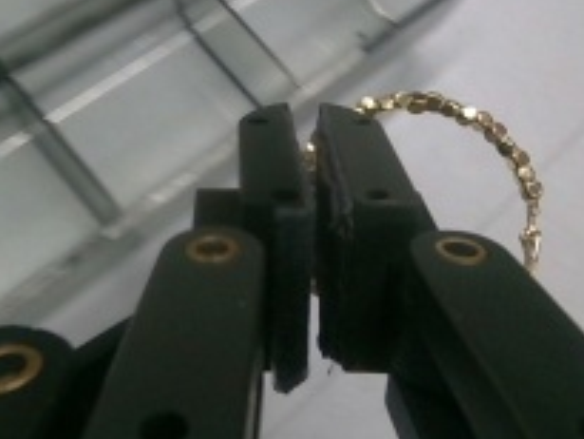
Operator: What's the depth of point (x=178, y=200) in this frame?
Robot: 17.3 centimeters
Operator: Which is closer to where the photo was taken from, point (x=226, y=275) or point (x=434, y=212)?
Robot: point (x=226, y=275)
Operator: Range to point (x=235, y=35)?
Robot: 19.3 centimeters
Operator: What's the extra depth of point (x=58, y=286) beyond point (x=32, y=332)?
Robot: 9.0 centimeters
Operator: Depth of point (x=178, y=47) from the viewer?
Robot: 18.8 centimeters
